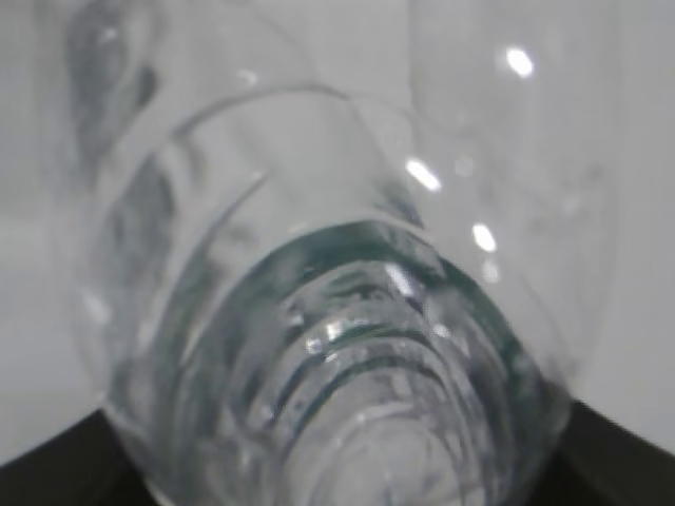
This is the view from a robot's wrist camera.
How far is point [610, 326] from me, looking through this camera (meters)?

0.431

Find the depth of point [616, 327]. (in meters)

0.427

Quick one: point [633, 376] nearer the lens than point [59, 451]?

no

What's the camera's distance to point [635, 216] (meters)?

0.425

